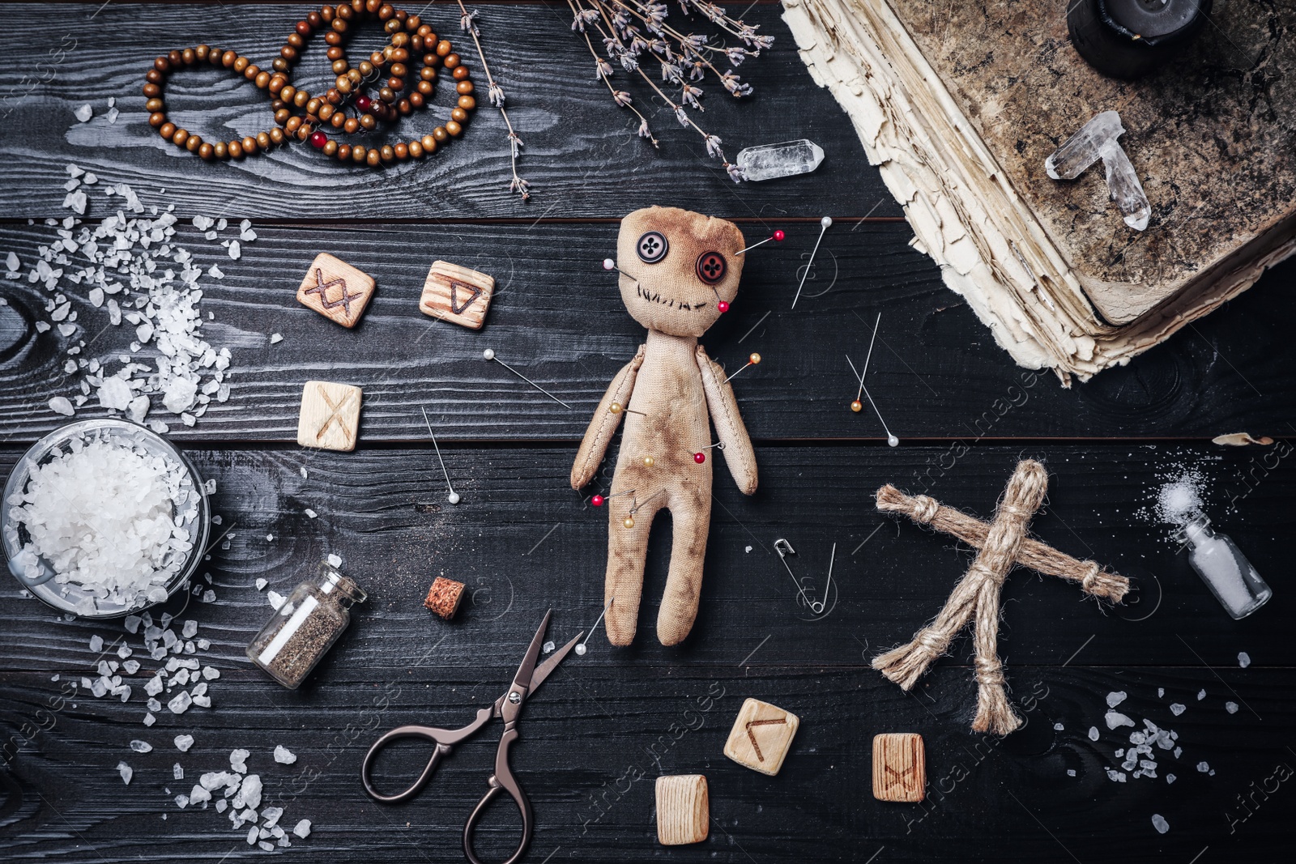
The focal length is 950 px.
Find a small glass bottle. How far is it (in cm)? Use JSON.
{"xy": [304, 626], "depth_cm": 33.8}
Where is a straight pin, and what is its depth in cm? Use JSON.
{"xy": [441, 460], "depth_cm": 35.7}
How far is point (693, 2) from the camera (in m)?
0.353
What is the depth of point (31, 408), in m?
0.356
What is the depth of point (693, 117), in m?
0.359
